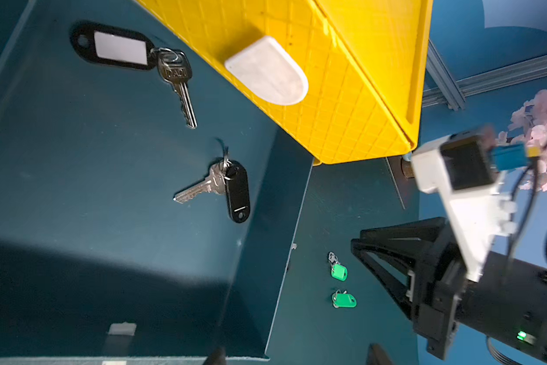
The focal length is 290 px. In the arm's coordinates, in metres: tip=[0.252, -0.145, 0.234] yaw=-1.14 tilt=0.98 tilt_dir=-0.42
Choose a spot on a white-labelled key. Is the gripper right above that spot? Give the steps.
White-labelled key: pixel (213, 181)
Where the gripper would land: (114, 271)
Gap right in the picture ~ 0.066 m
Gap up in the picture ~ 0.065 m
Picture right, in the arm's axes = (cos(yaw), sin(yaw)) = (cos(-1.14), sin(-1.14)) = (0.418, -0.909)
Picture up, in the arm's axes = (-sin(yaw), cos(yaw)) = (0.909, 0.418)
Move = gap right * picture right + gap up * picture up = 0.066 * (0.418, -0.909) + 0.065 * (0.909, 0.418) = (0.087, -0.033) m
Goal = tip + move = (0.252, -0.145) + (0.087, -0.033) = (0.339, -0.178) m
Distance to move = sqrt(0.087**2 + (-0.033)**2) = 0.093 m
Lined up (within 0.02 m)? 0.093 >= 0.02, so no
